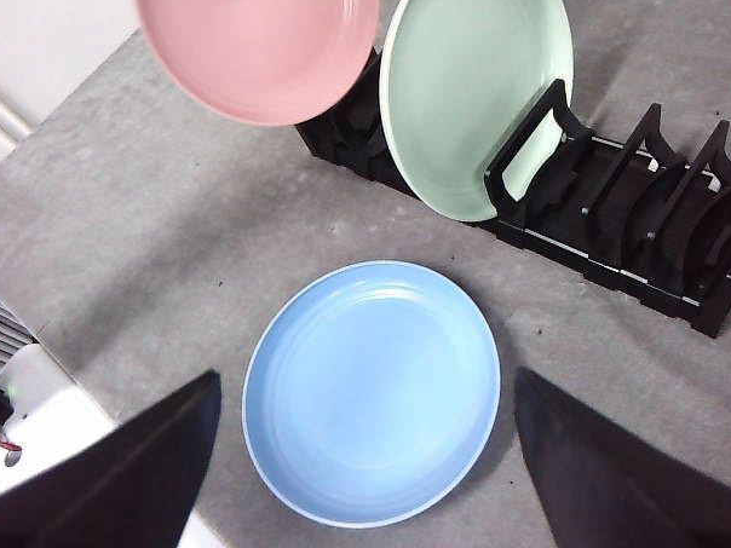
> How far ahead along the tool axis is the green plate at (478,42) from the TCP? In centimeters, please. Round it.
around 34 cm
> What 3D move, in the hand's own frame, puts the fingertips on the pink plate at (268,45)? In centimeters, please. Round it.
left by 8 cm / up by 7 cm / forward by 35 cm
> Does aligning the hand with the black rack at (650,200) involve moving right? Return a boolean.
true
> How far past the fingertips, in the pointing direction, is the black rack? In centimeters, please. Round it.
around 29 cm
> Please report the distance between the lens and the blue plate at (370,391). In centimeters, please. Round it.
around 42 cm
> Lateral shift needed to align the end effector with the green plate at (478,42)? In centimeters, please. Round it.
right by 9 cm
